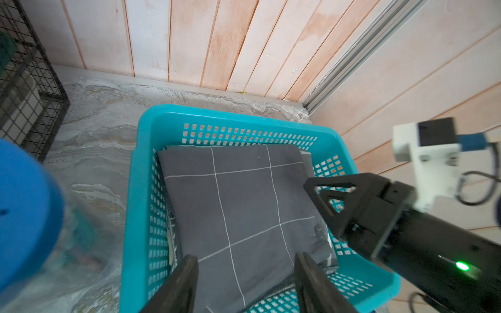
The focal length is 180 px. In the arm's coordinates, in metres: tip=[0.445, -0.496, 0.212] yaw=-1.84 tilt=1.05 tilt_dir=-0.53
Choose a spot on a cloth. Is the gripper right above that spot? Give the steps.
Cloth: pixel (248, 216)
Spot straight below the gripper: (202, 262)
Gap right in the image ≈ 0.052 m
Gap up in the image ≈ 0.048 m
Image right, in the arm's axes = (cos(yaw), sin(yaw)) = (cos(-1.84), sin(-1.84)) = (-0.266, -0.964)
Image up, in the arm's axes = (-sin(yaw), cos(yaw)) = (0.964, -0.266)
Move = gap right × image right + gap up × image up = 0.052 × (-0.266, -0.964) + 0.048 × (0.964, -0.266) = (0.032, -0.063) m
Goal = tip + move = (0.445, -0.496) + (0.032, -0.063) = (0.477, -0.559) m
Distance to move = √(0.032² + (-0.063)²) = 0.071 m
Lined up (within 0.02 m)? 0.071 ≥ 0.02, so no
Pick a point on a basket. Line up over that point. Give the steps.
Basket: pixel (171, 124)
Spot straight below the gripper: (202, 262)
Gap right in the image ≈ -0.061 m
Gap up in the image ≈ 0.144 m
Image right, in the arm's axes = (cos(yaw), sin(yaw)) = (cos(-1.84), sin(-1.84)) = (-0.266, -0.964)
Image up, in the arm's axes = (-sin(yaw), cos(yaw)) = (0.964, -0.266)
Move = gap right × image right + gap up × image up = -0.061 × (-0.266, -0.964) + 0.144 × (0.964, -0.266) = (0.155, 0.020) m
Goal = tip + move = (0.445, -0.496) + (0.155, 0.020) = (0.600, -0.476) m
Distance to move = √(0.155² + 0.020²) = 0.156 m
Lined up before the move (within 0.02 m)? 0.156 ≥ 0.02, so no
